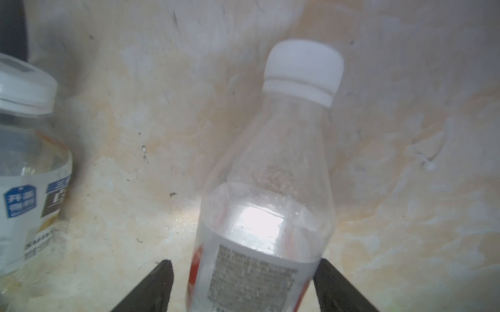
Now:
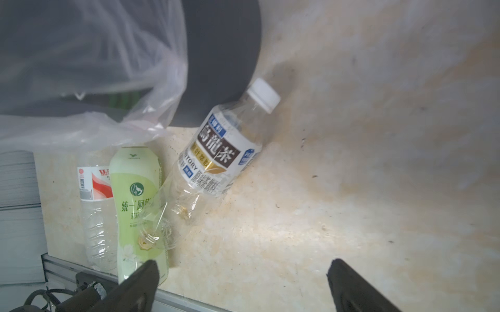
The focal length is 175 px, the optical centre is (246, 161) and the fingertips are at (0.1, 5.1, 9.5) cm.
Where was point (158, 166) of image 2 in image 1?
out of view
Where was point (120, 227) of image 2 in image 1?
out of view
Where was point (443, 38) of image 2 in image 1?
out of view
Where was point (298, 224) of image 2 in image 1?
[171, 256]
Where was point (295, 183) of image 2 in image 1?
[152, 208]
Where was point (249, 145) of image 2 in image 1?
[8, 184]
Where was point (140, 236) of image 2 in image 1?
out of view
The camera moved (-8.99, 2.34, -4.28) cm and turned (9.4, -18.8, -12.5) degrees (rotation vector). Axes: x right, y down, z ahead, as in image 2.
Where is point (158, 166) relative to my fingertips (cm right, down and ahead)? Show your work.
Match in image 1: out of view, so can't triangulate
Estimated depth ≈ 25.4 cm
Right of the camera = (x − centre x) × depth ÷ focal length = (158 − 246) × 25.4 ÷ 175 = -12.8 cm
Down from the camera = (y − centre y) × depth ÷ focal length = (166 − 161) × 25.4 ÷ 175 = 0.7 cm
From the fingertips = (right, down, depth) − fingertips = (-12.8, 0.7, 25.4) − (0.1, 5.1, 9.5) = (-12.9, -4.4, 15.9) cm
Would the fingertips close on that exact spot? no
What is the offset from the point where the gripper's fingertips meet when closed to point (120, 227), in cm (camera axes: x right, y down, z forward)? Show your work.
Match in image 1: out of view, so can't triangulate
Estimated depth ≈ 22.3 cm
Right of the camera ≈ -16.1 cm
Down from the camera ≈ 7.8 cm
From the fingertips = (right, down, depth) − fingertips = (-16.1, 7.8, 22.3) − (0.1, 5.1, 9.5) = (-16.2, 2.7, 12.8) cm
Would the fingertips close on that exact spot? no
